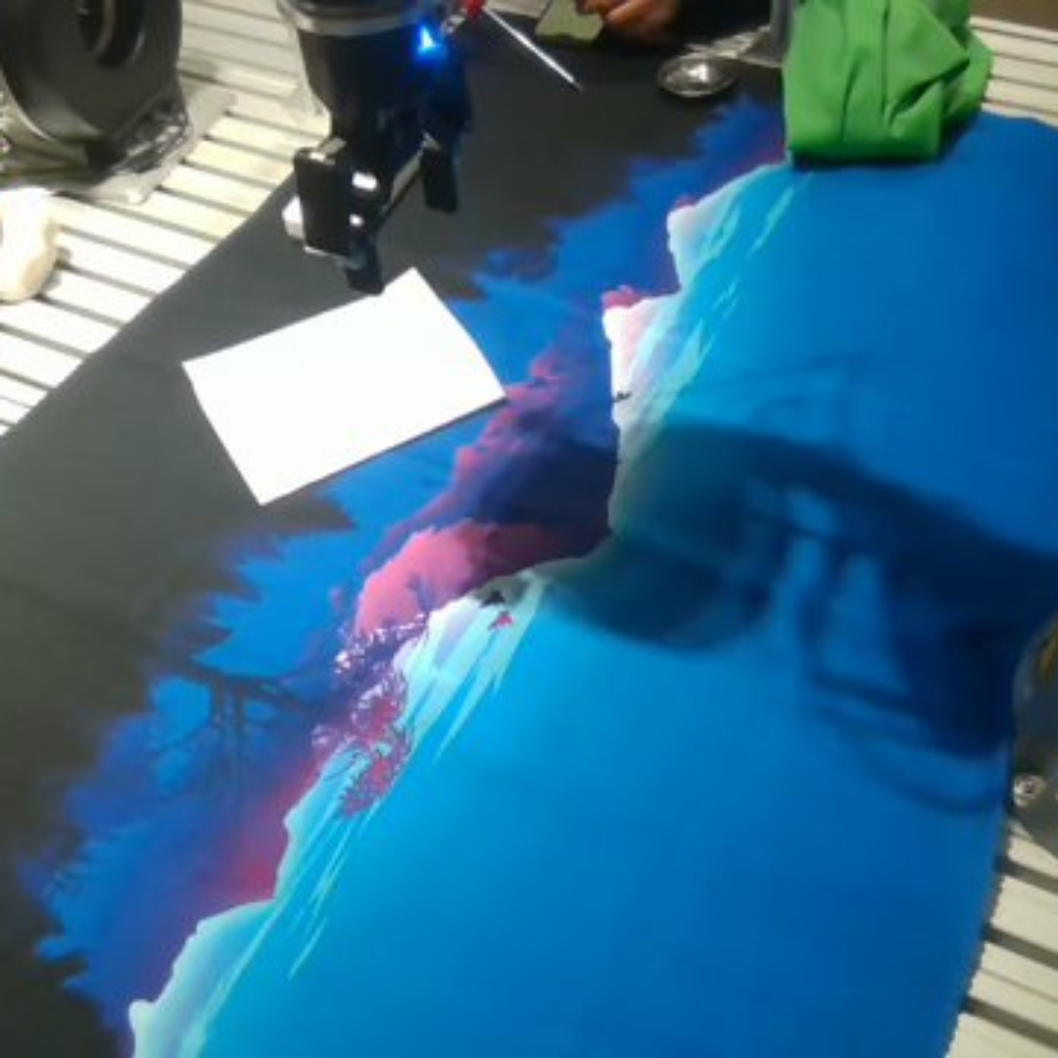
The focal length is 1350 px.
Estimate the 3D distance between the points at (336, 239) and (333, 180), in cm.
3.7
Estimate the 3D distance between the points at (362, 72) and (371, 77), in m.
0.005
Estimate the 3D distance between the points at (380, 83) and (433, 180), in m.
0.134
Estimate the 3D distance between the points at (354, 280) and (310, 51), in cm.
13.4
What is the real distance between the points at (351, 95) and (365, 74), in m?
0.016
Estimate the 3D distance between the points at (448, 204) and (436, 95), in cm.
6.7
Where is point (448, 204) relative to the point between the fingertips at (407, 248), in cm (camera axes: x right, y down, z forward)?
2.4, -3.2, 1.9
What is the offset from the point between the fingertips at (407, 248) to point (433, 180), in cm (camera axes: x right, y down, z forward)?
1.5, -4.4, 1.0
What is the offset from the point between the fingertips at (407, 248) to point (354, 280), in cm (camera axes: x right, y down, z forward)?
-2.6, 2.7, -4.0
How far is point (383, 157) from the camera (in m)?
0.753
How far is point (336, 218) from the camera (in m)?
0.737
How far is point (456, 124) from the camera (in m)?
0.828
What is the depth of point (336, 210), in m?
0.733
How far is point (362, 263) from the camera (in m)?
0.782
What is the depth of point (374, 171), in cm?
75.9
